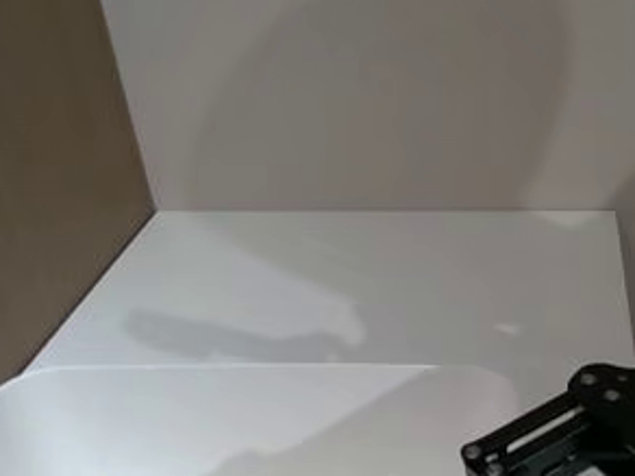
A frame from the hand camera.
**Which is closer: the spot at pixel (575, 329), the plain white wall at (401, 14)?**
Pretty sure it's the spot at pixel (575, 329).

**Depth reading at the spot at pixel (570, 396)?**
Around 0.24 m.

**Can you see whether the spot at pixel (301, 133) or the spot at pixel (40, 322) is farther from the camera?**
The spot at pixel (301, 133), I'd say.

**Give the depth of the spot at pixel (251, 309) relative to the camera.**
0.76 m or so.

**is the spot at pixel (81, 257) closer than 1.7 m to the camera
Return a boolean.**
true

